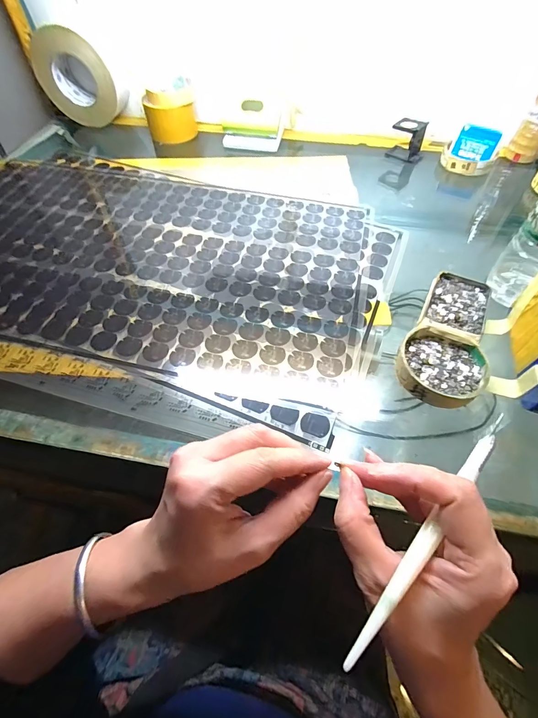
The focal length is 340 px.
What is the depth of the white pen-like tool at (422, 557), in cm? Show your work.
Edge pixels: (503, 415), (347, 673)
Physical size across the view ≈ 15.4 cm
Apparent size = sqrt((503 - 347)^2 + (673 - 415)^2) = 301 px
Depth = focal length * physical size / apparent size = 340 * 15.4 / 301 = 17.4 cm
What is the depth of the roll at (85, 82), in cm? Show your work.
Edge pixels: (38, 27), (113, 121)
Physical size across the view ≈ 21.7 cm
Apparent size = sqrt((113 - 38)^2 + (121 - 27)^2) = 120 px
Depth = focal length * physical size / apparent size = 340 * 21.7 / 120 = 61.5 cm
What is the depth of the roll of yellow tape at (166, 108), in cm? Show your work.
Edge pixels: (174, 79), (188, 142)
Physical size across the view ≈ 11.4 cm
Apparent size = sqrt((188 - 174)^2 + (142 - 79)^2) = 65 px
Depth = focal length * physical size / apparent size = 340 * 11.4 / 65 = 59.6 cm
